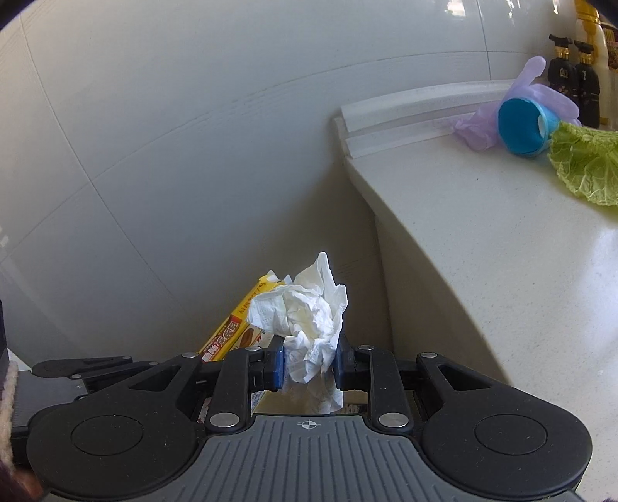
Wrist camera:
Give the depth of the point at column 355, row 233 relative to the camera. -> 17.0 in
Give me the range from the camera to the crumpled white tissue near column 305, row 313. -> 4.7 in
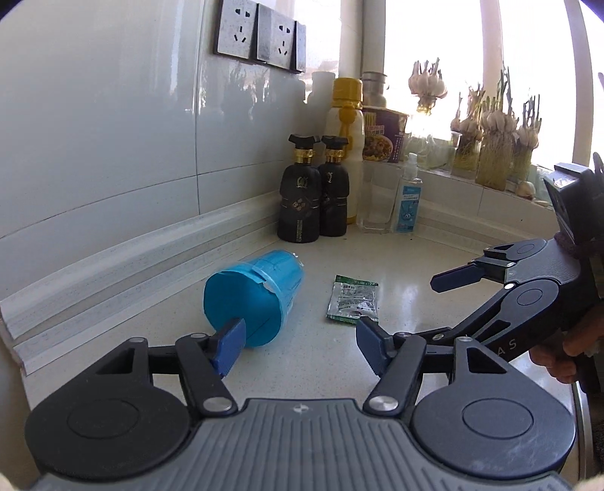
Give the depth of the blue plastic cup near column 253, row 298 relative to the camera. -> 7.2 in
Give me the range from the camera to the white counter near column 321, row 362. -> 7.9 in
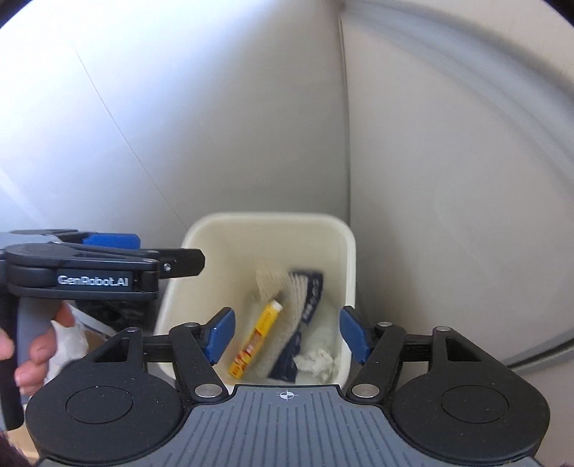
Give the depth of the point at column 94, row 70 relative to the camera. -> 8.3 in
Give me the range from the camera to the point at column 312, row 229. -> 11.8 in
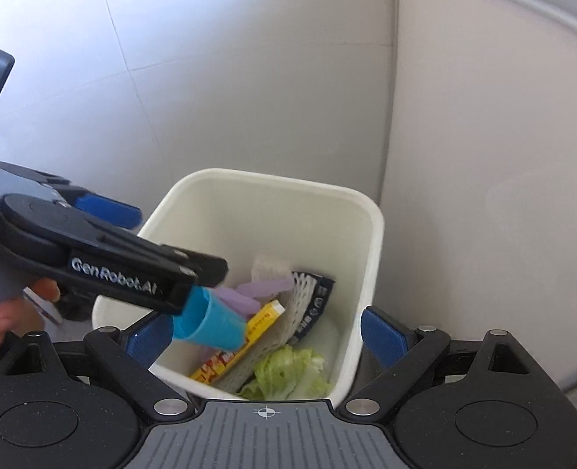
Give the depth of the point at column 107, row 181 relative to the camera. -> 19.6 in
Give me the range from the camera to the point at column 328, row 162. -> 19.0 in
